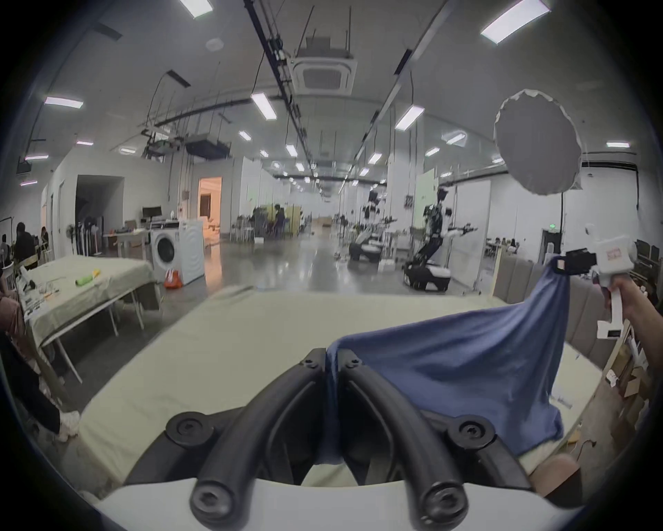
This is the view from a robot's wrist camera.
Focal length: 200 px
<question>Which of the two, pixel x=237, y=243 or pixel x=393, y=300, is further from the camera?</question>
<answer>pixel x=237, y=243</answer>
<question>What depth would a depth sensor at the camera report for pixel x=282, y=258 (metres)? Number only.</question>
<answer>4.32</answer>
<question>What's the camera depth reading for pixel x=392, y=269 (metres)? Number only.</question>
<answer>3.73</answer>
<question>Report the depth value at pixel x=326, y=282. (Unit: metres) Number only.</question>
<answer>2.92</answer>
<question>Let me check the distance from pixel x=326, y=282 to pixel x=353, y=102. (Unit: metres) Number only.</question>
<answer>6.60</answer>
